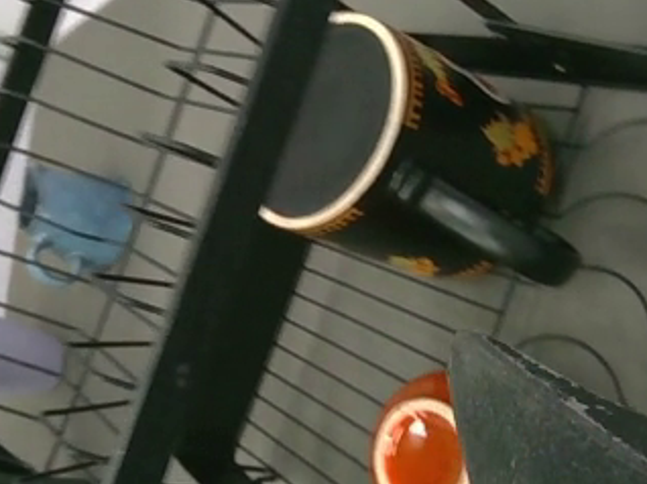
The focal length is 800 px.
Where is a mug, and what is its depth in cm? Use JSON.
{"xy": [414, 165], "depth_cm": 32.6}
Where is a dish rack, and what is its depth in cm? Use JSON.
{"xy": [241, 348], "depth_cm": 50.3}
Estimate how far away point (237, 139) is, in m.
0.214
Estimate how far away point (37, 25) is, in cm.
37.3
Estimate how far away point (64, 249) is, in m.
0.721
